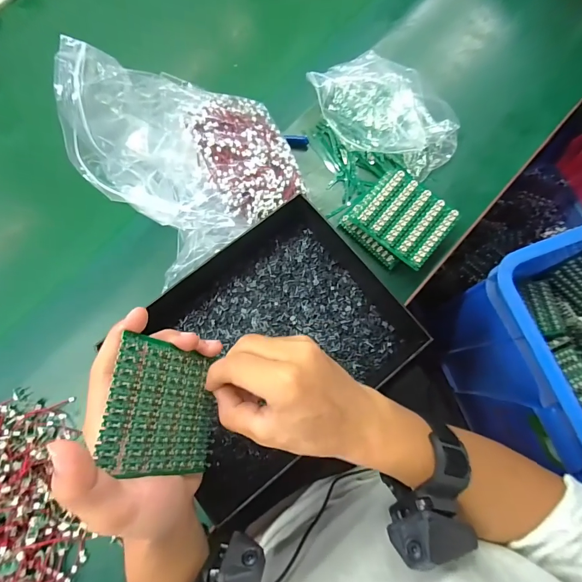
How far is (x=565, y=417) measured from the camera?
412 mm

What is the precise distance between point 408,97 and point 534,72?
20.9 centimetres

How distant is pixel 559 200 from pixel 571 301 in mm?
390

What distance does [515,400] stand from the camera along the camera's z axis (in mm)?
518

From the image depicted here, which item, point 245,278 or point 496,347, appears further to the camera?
point 496,347

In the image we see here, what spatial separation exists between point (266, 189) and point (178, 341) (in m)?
0.184

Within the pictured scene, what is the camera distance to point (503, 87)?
489mm

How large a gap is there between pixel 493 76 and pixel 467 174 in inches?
7.16

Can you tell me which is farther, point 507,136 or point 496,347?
point 496,347

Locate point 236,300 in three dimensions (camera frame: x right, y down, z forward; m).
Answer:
(-0.056, 0.009, 0.365)

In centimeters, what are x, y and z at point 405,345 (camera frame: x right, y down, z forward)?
(11.7, 5.6, 36.5)

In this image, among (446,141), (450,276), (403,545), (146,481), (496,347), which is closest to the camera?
(146,481)

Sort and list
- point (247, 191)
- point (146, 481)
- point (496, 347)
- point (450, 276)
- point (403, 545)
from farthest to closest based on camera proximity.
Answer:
point (450, 276), point (496, 347), point (247, 191), point (403, 545), point (146, 481)

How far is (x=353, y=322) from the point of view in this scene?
0.364 meters

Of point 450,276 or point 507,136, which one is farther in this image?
point 450,276

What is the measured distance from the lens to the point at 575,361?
509mm

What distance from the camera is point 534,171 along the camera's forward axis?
0.842 metres

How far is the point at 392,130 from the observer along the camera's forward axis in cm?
42.6

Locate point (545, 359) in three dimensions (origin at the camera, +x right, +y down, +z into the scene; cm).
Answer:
(29.8, 8.0, 41.9)

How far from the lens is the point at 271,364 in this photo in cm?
22.4

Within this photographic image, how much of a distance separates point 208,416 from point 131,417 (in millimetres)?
65

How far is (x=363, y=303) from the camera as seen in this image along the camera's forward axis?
0.368 m

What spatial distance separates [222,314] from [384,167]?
0.258 metres
